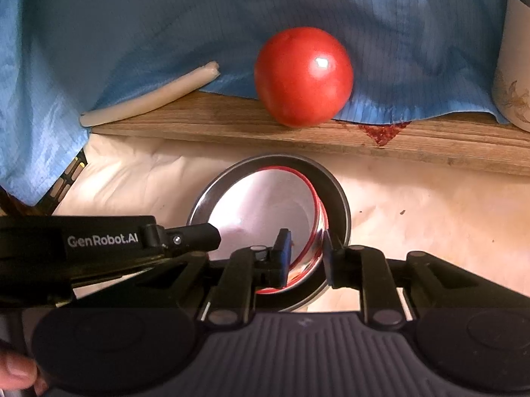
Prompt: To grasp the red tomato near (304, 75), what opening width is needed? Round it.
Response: About 7 cm across.

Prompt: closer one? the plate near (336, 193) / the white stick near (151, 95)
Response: The plate is closer to the camera.

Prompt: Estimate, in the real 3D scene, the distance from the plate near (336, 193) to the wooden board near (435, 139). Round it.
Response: roughly 8 cm

